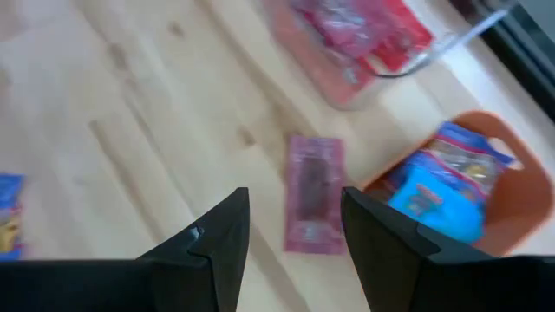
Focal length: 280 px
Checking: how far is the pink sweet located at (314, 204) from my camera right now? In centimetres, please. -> 27.0
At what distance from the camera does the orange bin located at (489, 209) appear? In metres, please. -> 0.260
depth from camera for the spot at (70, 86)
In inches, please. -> 11.4
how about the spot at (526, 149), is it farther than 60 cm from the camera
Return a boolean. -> False
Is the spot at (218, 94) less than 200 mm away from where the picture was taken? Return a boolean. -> False
